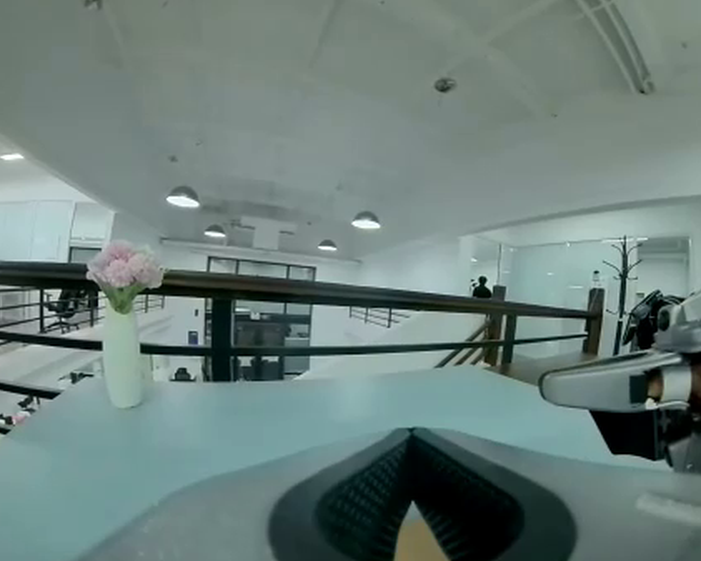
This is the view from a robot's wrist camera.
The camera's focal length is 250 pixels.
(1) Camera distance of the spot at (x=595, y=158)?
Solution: 2.20 meters
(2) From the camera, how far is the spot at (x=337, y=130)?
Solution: 3.84 meters
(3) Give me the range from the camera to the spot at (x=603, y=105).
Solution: 1.95 meters
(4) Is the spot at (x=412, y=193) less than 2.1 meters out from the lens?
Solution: nope
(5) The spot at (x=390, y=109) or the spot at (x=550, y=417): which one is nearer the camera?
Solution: the spot at (x=550, y=417)
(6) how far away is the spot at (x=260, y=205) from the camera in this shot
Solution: 5.98 meters
